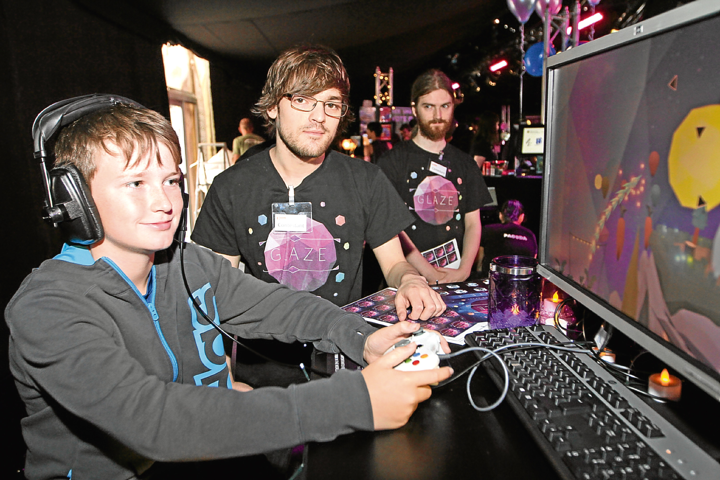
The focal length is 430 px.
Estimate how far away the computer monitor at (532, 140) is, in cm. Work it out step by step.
Edge pixels: (532, 127), (532, 153)
Real span ≈ 30.1 cm
Apparent span = 153 - 127 = 26 px
Distance from the camera = focal length × real span / apparent span = 430 × 30.1 / 26 = 497.8 cm
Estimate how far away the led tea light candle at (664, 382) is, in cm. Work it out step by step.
Edge pixels: (648, 384), (681, 384)
Real span ≈ 5.8 cm
Apparent span = 681 - 648 = 33 px
Distance from the camera = focal length × real span / apparent span = 430 × 5.8 / 33 = 75.6 cm
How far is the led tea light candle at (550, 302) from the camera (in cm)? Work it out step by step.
Edge pixels: (558, 291), (545, 312)
Real span ≈ 6.8 cm
Apparent span = √((558 - 545)² + (312 - 291)²) = 25 px
Distance from the camera = focal length × real span / apparent span = 430 × 6.8 / 25 = 117.0 cm
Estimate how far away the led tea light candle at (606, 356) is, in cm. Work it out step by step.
Edge pixels: (600, 352), (615, 361)
Real span ≈ 3.7 cm
Apparent span = √((615 - 600)² + (361 - 352)²) = 17 px
Distance from the camera = focal length × real span / apparent span = 430 × 3.7 / 17 = 93.6 cm
